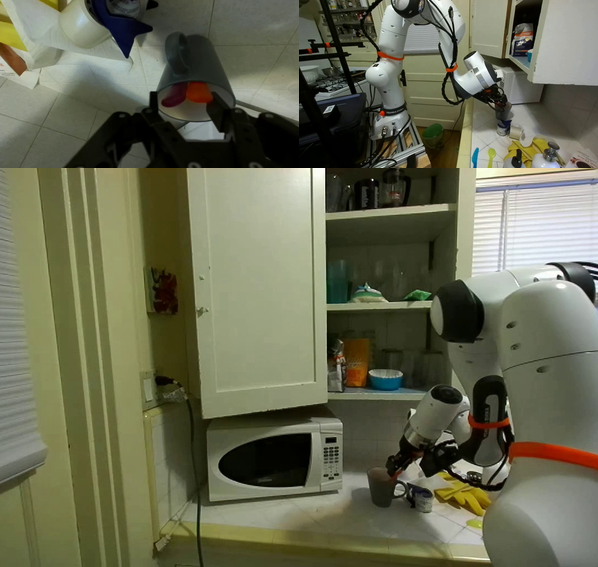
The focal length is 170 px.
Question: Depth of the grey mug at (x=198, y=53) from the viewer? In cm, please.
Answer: 20.2 centimeters

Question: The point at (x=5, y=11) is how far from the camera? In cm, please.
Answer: 22.0 centimeters

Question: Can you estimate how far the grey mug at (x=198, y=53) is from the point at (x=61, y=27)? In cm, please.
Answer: 16.7 centimeters

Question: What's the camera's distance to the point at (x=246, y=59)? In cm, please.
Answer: 27.0 centimeters

